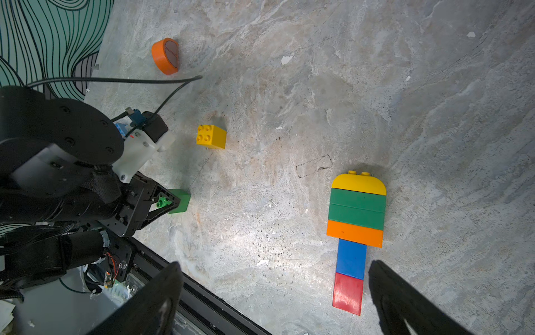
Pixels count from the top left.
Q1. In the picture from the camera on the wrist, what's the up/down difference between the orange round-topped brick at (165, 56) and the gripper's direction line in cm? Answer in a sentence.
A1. Offset is 10.2 centimeters up.

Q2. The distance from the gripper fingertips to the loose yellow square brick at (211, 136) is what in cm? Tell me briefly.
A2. 26.5 centimeters.

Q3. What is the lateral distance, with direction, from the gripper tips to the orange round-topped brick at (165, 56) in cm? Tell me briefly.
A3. 22.4 centimeters to the left, approximately.

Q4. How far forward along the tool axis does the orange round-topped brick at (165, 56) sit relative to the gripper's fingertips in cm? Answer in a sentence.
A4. That'd be 37.3 centimeters.

